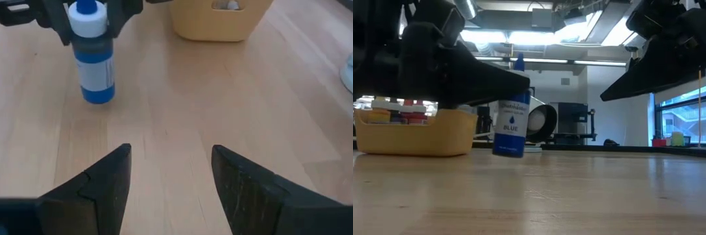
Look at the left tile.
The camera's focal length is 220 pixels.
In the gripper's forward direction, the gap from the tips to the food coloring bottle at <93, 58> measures 0.100 meters.
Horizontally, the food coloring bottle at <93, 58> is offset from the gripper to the left.
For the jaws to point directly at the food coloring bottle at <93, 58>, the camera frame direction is up.
